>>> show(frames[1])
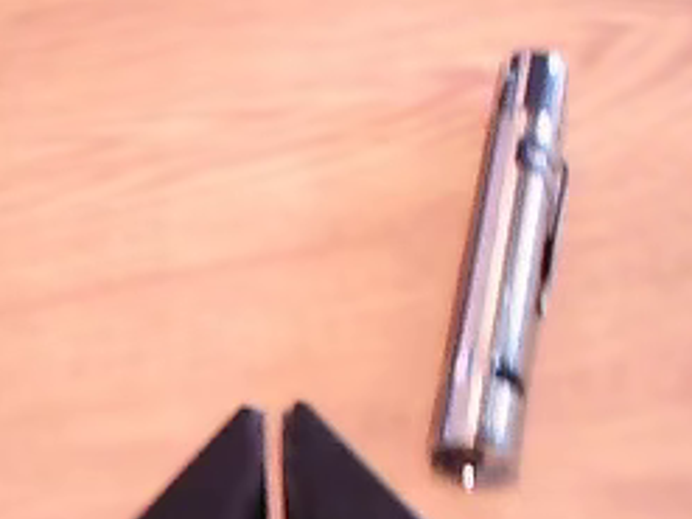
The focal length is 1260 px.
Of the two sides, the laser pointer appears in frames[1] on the right.
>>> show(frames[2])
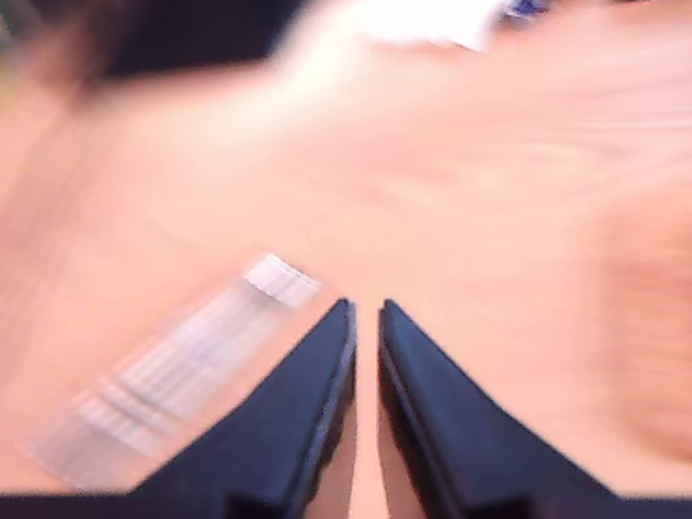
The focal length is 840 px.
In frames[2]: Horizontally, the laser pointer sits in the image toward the left.
